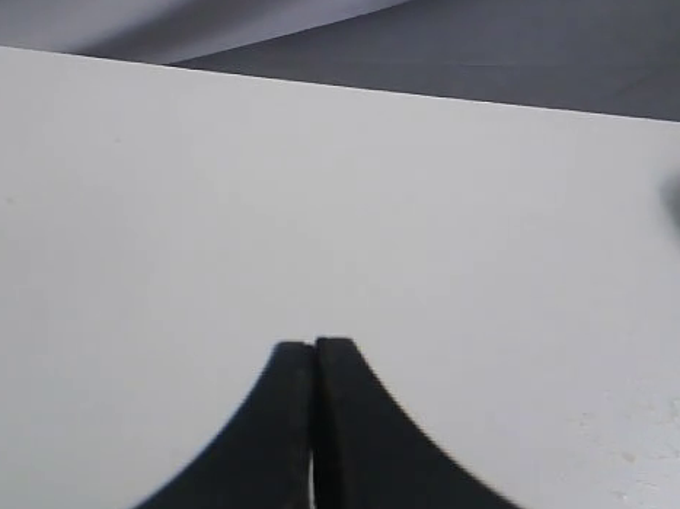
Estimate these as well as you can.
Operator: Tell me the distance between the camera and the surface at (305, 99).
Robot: Around 64.6 centimeters.
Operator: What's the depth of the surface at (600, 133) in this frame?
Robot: Around 63.9 centimeters.
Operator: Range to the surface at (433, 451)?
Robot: Around 8.3 centimeters.
